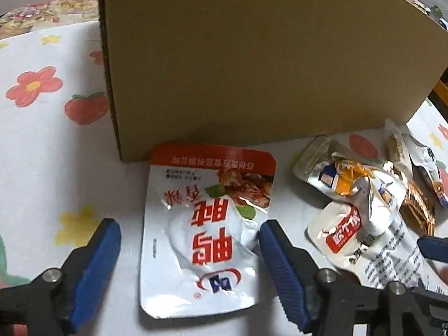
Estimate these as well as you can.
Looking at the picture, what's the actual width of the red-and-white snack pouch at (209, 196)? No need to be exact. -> 53 mm.
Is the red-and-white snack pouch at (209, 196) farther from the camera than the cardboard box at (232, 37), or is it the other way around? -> The red-and-white snack pouch.
